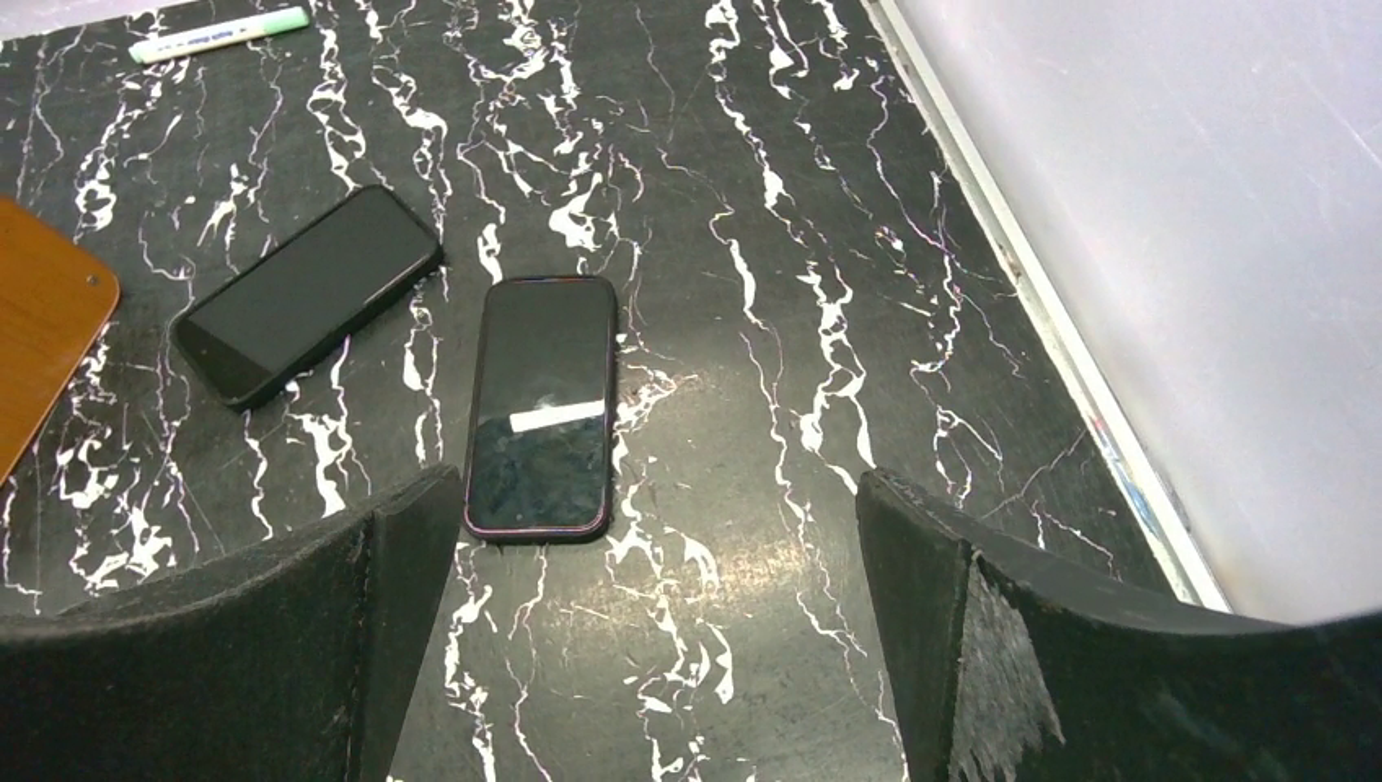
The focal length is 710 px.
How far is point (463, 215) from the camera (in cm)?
44.0
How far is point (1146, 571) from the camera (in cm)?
34.2
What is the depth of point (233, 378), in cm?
39.0
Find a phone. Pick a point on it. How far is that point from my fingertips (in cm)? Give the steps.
Where the fingertips would meet: pixel (654, 482), depth: about 14.9 cm
Phone: pixel (266, 326), depth: about 40.1 cm
Forward = object depth - fingertip depth = 40.1 - 14.9 = 25.2 cm
Right of the fingertips: about -23.6 cm
Down from the fingertips: about -5.9 cm
Straight-line distance = sqrt(forward^2 + right^2 + down^2) = sqrt(25.2^2 + (-23.6)^2 + (-5.9)^2) = 35.0 cm
